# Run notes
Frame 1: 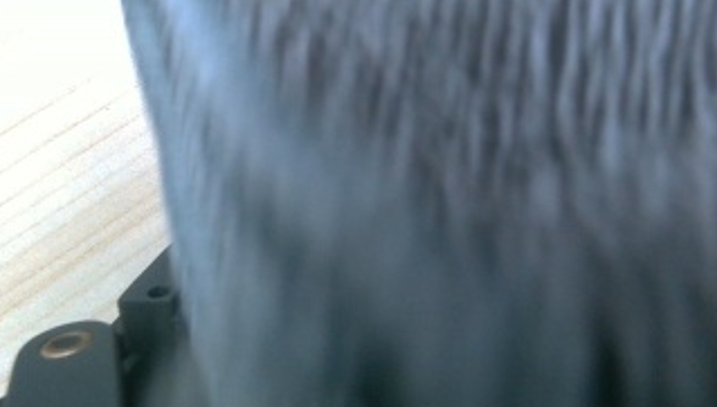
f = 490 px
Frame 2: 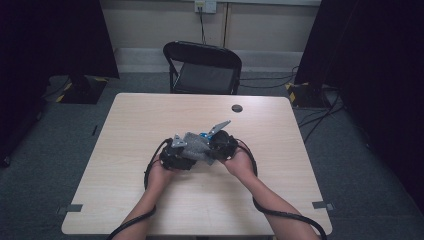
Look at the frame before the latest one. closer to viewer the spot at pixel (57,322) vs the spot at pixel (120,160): spot at pixel (57,322)
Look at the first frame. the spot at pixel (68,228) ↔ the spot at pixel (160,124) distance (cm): 3.3
